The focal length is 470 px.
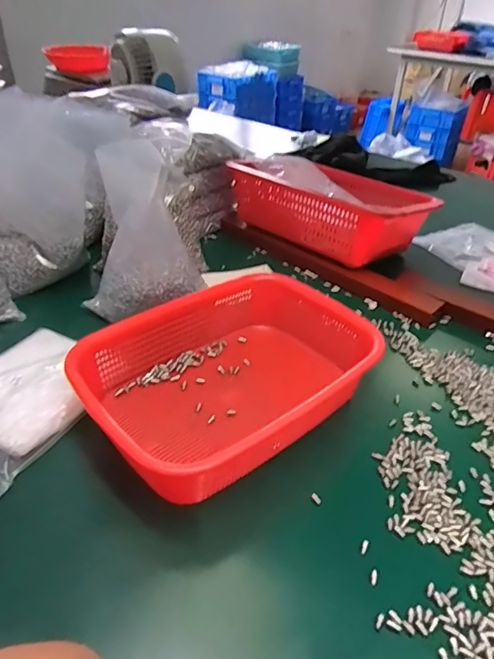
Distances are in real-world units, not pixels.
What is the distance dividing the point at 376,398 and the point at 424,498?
0.398 ft

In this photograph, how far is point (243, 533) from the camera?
410 mm

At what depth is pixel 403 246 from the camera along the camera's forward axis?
2.440 feet

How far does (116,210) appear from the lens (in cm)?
59.7

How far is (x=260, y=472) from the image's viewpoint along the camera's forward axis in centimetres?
44.1

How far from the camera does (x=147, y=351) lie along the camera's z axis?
533mm

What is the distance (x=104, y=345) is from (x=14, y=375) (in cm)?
11.6

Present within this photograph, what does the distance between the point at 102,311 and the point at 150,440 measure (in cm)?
21.2

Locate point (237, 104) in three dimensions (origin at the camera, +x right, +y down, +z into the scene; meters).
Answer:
(-0.046, -1.115, 2.340)

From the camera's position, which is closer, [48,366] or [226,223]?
[48,366]

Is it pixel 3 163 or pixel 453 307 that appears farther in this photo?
pixel 3 163

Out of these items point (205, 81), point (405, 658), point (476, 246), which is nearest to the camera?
point (405, 658)

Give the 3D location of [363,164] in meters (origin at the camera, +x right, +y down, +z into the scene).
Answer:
(0.262, -0.372, 1.066)

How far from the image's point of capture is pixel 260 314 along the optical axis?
59.4 centimetres

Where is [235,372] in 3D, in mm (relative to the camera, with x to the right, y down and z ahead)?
(-13, 48, 531)

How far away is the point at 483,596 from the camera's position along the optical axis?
35.0 cm

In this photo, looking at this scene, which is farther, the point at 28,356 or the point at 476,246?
the point at 476,246

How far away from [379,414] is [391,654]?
0.717 ft

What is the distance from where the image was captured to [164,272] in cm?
57.0

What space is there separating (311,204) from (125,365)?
35.3 cm

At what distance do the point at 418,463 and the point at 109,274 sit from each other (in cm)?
41.5

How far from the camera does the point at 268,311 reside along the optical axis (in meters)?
0.60

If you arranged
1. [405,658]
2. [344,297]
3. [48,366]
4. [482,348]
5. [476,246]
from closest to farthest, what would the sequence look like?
[405,658], [48,366], [482,348], [344,297], [476,246]
